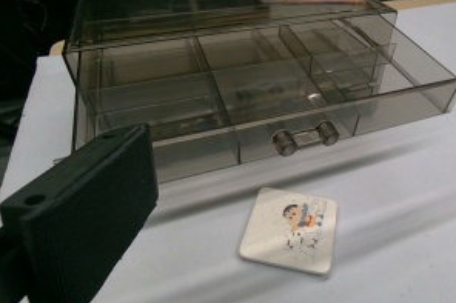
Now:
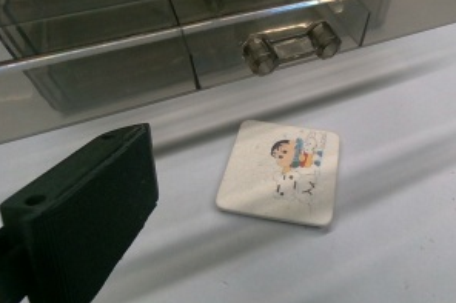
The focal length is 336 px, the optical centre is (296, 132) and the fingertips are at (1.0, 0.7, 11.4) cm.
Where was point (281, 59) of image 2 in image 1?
[299, 146]
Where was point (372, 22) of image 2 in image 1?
[361, 119]
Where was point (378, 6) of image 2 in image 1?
[366, 110]
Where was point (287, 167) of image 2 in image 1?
[295, 226]
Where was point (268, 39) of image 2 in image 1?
[290, 132]
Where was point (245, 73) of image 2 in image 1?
[271, 152]
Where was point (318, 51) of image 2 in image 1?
[323, 141]
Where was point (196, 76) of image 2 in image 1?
[239, 155]
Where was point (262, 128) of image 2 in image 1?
[276, 194]
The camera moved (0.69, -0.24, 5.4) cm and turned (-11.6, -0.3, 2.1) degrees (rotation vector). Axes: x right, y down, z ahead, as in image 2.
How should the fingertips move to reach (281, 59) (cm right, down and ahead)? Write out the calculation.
Match in image 1: (299, 146)
Lens distortion: small
Corrected for the turn = (299, 146) rotated by (11.6, 0.3, -2.1) degrees = (300, 77)
Parallax in x = 300 - 281 = 19 px
Pixels from centre = 300 - 296 = 4 px
Depth = (focal length × move right - pixels from centre × move ahead) / parallax = (336 × 0.69 - 4 × 5.4) / 19 = (231.84 - 21.6) / 19 = 210.24 / 19 = 11.1 cm
Right of the camera = (x - centre x) × depth / focal length = (281 - 296) × 11.1 / 336 = -0.5 cm
Down from the camera = (y - centre y) × depth / focal length = (59 - 132) × 11.1 / 336 = -2.4 cm
Offset = (right, down, depth) - fingertips = (-0.5, -2.4, 11.1) - (1.0, 0.7, 11.4) = (-1.5, -3.1, -0.3) cm
Is that point where the fingertips would close? no
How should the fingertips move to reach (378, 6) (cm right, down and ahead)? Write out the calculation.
Match in image 1: (366, 110)
Lens distortion: small
Corrected for the turn = (366, 110) rotated by (11.6, 0.3, -2.1) degrees = (368, 37)
Parallax in y = 37 - 6 = 31 px
Pixels from centre = 37 - 132 = -95 px
Depth = (focal length × move down - pixels from centre × move ahead) / parallax = (336 × (-0.24) - (-95) × 5.4) / 31 = (-80.64 - (-513)) / 31 = 432.36 / 31 = 13.9 cm
Right of the camera = (x - centre x) × depth / focal length = (378 - 296) × 13.9 / 336 = 3.4 cm
Down from the camera = (y - centre y) × depth / focal length = (6 - 132) × 13.9 / 336 = -5.2 cm
Offset = (right, down, depth) - fingertips = (3.4, -5.2, 13.9) - (1.0, 0.7, 11.4) = (2.4, -5.9, 2.5) cm
Is that point where the fingertips would close? no
